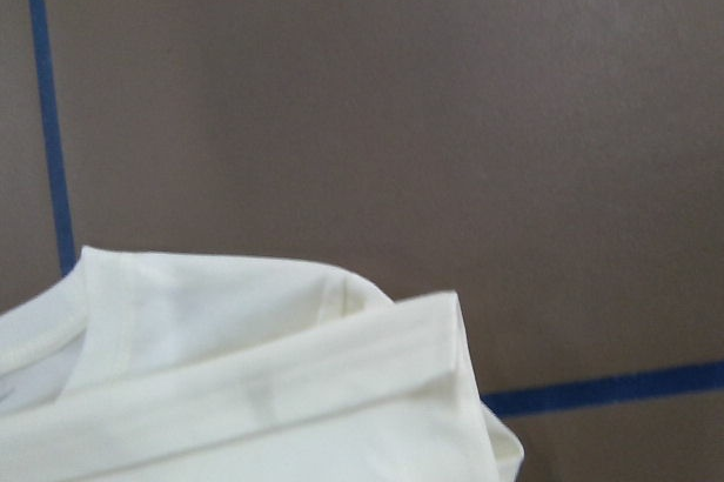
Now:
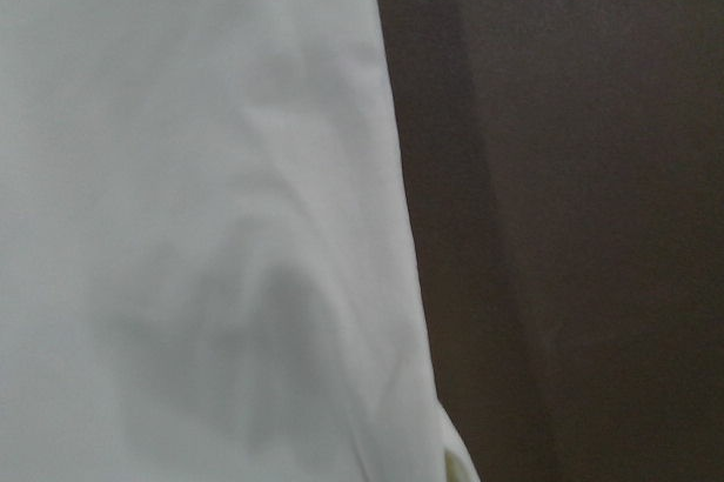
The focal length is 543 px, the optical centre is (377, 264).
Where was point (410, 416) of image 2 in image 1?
out of view
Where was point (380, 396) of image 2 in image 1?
out of view
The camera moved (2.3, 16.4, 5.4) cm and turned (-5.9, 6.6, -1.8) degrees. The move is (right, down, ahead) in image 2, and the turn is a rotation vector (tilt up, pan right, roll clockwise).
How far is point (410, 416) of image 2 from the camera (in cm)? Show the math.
Match in image 1: out of view, so can't triangulate
Depth ≈ 15.5 cm
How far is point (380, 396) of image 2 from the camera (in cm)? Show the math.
Match in image 1: out of view, so can't triangulate
Depth ≈ 15.7 cm
